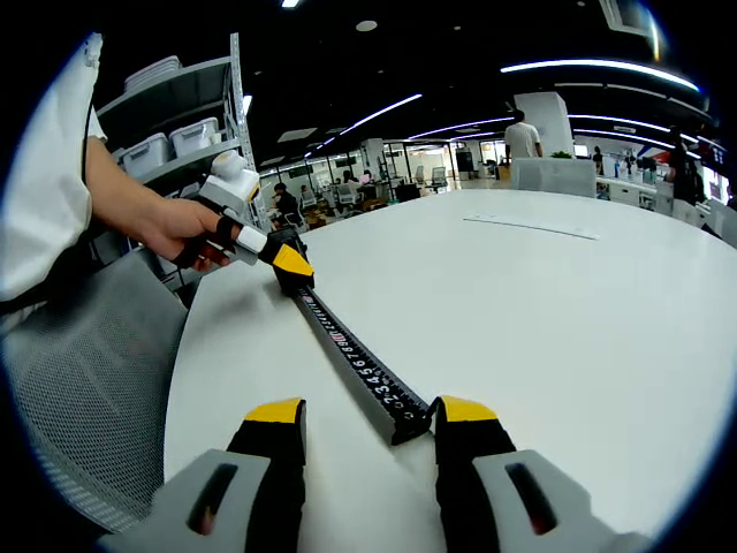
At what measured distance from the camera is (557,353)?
12.7 cm

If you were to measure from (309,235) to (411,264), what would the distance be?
44.4 cm

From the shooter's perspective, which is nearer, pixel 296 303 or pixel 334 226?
pixel 296 303

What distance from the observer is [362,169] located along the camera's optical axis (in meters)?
5.586

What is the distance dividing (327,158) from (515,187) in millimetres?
5540

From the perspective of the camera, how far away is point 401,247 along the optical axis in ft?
1.302

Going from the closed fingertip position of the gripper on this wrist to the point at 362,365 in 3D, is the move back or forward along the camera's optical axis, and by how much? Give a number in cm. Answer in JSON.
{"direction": "forward", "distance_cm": 2.4}

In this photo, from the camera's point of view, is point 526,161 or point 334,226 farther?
point 526,161

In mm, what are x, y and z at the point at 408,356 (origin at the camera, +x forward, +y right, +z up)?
(167, 25, -51)

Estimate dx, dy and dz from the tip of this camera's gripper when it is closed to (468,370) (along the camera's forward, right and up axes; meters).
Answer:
(0.016, 0.057, 0.007)

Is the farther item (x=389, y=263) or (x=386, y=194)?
(x=386, y=194)

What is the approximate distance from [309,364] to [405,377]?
7.7 centimetres

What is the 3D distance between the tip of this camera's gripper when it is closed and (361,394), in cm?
2.3

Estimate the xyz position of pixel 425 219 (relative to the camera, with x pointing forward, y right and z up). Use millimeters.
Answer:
(561, 127, 157)

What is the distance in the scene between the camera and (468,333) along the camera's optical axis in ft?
0.568

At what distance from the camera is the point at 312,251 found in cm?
49.3

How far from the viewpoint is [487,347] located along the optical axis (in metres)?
0.155

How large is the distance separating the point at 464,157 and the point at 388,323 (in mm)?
6074

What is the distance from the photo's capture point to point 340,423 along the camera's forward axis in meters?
0.125

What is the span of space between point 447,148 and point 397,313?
6.184 meters

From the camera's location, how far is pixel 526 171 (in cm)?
86.0

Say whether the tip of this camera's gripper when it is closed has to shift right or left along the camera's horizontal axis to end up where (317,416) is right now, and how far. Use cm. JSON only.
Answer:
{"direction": "left", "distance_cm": 3.8}

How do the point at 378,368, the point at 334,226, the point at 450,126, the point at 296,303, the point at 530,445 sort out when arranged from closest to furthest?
the point at 530,445 < the point at 378,368 < the point at 296,303 < the point at 334,226 < the point at 450,126

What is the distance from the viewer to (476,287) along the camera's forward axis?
0.232 m

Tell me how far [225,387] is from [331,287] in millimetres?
179

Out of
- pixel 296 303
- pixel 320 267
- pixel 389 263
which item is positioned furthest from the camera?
pixel 320 267

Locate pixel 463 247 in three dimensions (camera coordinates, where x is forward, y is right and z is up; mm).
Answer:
(343, 135, 56)
